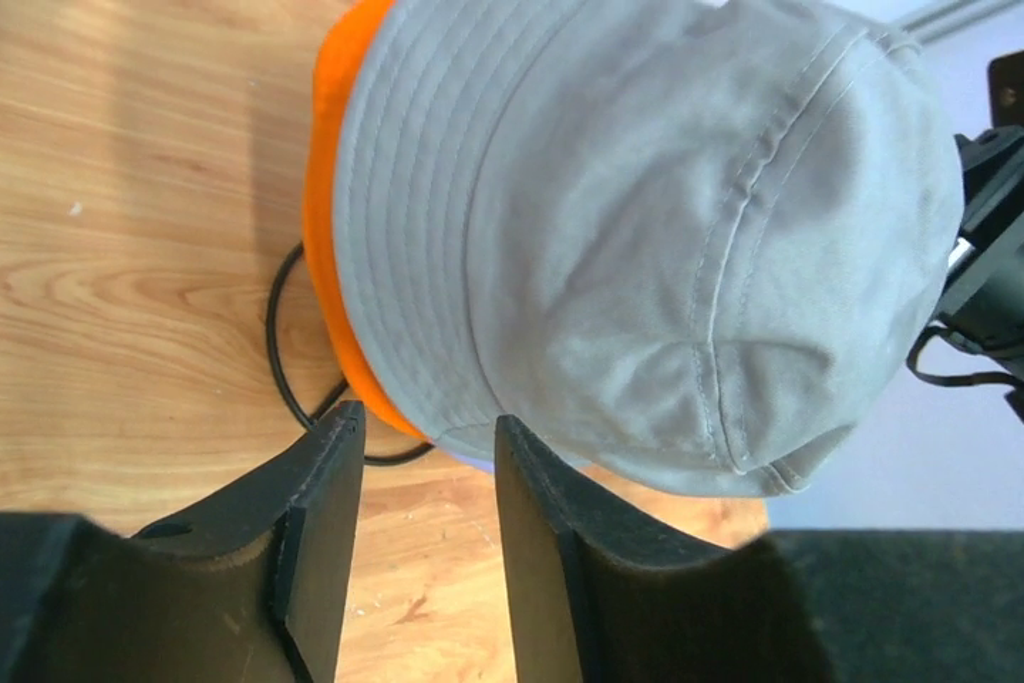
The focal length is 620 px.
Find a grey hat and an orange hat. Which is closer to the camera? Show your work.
Grey hat: pixel (649, 202), depth ≈ 16.4 cm
Orange hat: pixel (347, 43), depth ≈ 22.0 cm
Compare the depths: 16.4 < 22.0
Closer to the camera: grey hat
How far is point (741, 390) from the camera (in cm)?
17.2
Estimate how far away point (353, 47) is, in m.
0.218
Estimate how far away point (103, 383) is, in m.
0.262
